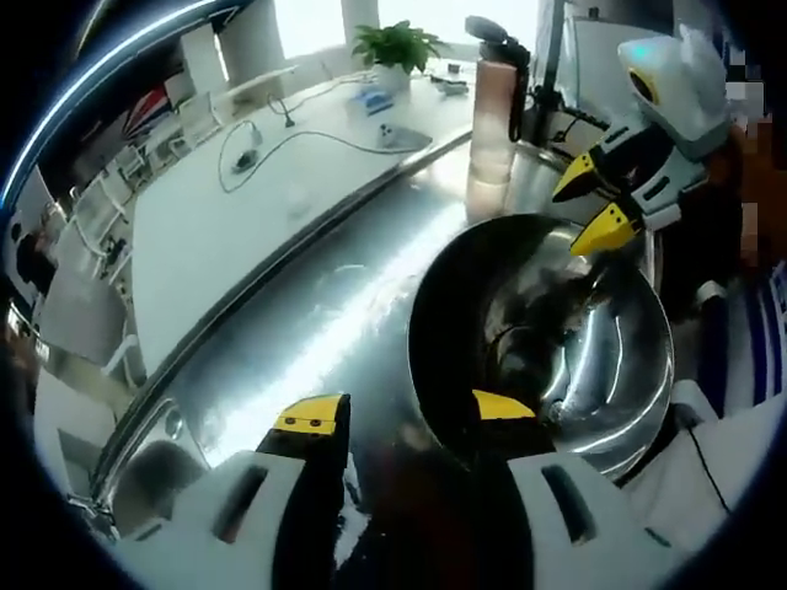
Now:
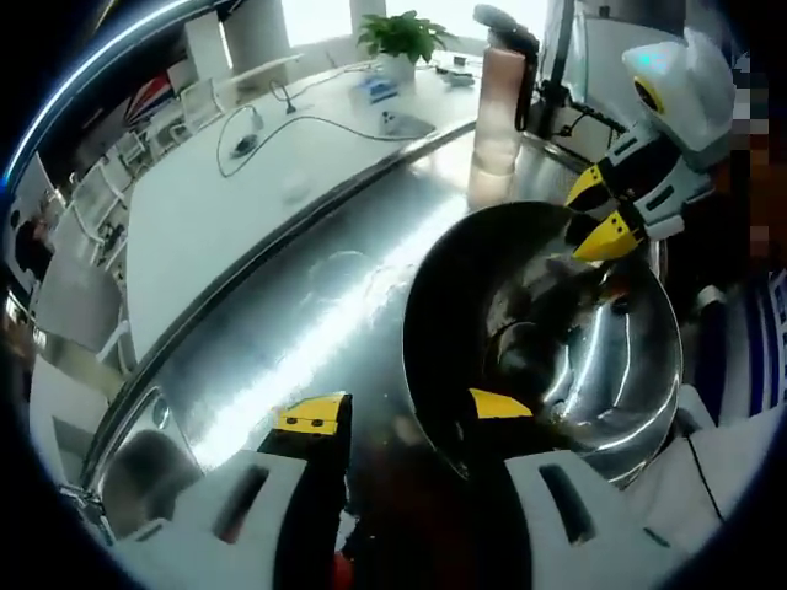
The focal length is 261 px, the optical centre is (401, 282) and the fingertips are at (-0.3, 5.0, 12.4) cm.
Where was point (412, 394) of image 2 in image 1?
[419, 399]
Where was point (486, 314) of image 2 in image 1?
[484, 321]
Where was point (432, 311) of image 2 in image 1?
[434, 321]
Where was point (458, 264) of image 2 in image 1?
[457, 277]
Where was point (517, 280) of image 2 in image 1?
[513, 288]
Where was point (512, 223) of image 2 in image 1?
[507, 235]
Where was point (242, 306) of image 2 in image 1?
[251, 318]
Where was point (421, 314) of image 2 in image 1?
[425, 322]
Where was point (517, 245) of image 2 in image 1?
[513, 254]
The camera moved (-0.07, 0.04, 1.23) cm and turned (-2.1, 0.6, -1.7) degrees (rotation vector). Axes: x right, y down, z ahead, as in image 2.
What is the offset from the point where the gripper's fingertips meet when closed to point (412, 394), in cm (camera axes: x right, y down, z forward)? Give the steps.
Same point in image 1: (419, 399)
Lens distortion: small
With the camera's turn undone = (419, 399) rotated by (2.1, -0.6, 1.7) degrees = (413, 388)
Disparity in y = 388 - 394 = -6 px, too small to triangulate
Depth ≈ 10.8 cm
Right of the camera ≈ 0.5 cm
Down from the camera ≈ 5.0 cm
Offset = (right, down, depth) - fingertips = (0.5, 5.0, 10.8) - (-0.3, 5.0, 12.4) = (0.8, 0.0, -1.6) cm
Between the fingers? yes
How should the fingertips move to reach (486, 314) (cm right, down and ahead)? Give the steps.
Same point in image 1: (484, 321)
Lens distortion: small
With the camera's turn undone = (484, 321) rotated by (2.1, -0.6, 1.7) degrees = (480, 314)
Disparity in x = 480 - 486 = -6 px, too small to triangulate
Depth ≈ 17.2 cm
Right of the camera ≈ 5.8 cm
Down from the camera ≈ 2.2 cm
Offset = (right, down, depth) - fingertips = (5.8, 2.2, 17.2) - (-0.3, 5.0, 12.4) = (6.1, -2.8, 4.8) cm
Between the fingers? no
